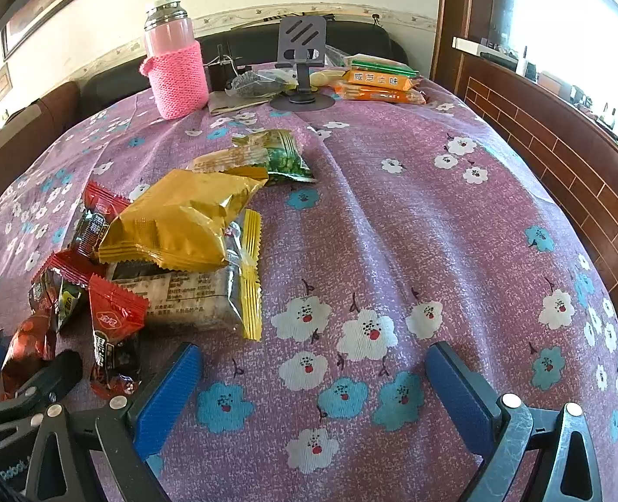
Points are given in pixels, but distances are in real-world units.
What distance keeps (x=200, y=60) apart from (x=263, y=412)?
39.2 cm

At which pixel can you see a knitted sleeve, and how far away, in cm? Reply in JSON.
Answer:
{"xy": [176, 77], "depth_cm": 26.1}

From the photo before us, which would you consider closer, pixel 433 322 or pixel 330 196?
pixel 433 322

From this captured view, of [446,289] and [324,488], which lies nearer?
[324,488]

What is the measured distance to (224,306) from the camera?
0.354ft

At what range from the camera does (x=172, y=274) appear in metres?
0.12

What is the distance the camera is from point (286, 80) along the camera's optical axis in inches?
11.71

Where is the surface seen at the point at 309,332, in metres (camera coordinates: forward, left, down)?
(0.116, 0.000, 0.036)

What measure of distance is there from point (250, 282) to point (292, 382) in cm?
5.0

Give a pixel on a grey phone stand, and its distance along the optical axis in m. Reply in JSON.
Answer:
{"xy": [300, 56], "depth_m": 0.261}

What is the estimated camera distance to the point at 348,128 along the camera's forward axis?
239 mm

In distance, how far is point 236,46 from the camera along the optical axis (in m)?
1.01

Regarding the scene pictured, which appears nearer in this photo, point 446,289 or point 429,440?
point 429,440

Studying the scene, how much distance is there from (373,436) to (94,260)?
6.40 inches

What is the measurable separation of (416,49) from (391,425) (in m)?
1.68

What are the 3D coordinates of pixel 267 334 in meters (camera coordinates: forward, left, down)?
(0.116, 0.019, 0.037)

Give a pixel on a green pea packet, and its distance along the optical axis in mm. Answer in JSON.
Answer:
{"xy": [287, 155], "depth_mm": 172}

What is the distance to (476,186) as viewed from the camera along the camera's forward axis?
0.553 feet

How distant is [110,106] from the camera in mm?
442

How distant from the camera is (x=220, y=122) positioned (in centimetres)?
26.3

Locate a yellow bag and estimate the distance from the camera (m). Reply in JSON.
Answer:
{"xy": [174, 225], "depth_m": 0.093}
